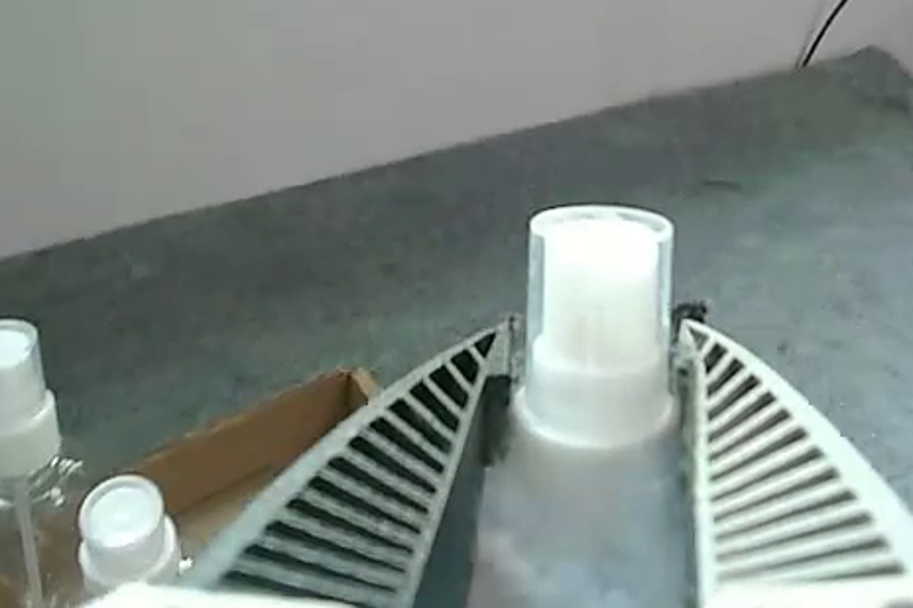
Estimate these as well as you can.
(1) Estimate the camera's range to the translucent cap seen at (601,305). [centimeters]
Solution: approximately 11.9 cm
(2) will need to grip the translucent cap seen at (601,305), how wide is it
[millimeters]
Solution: approximately 20 mm
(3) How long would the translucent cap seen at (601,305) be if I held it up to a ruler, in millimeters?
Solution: approximately 34 mm
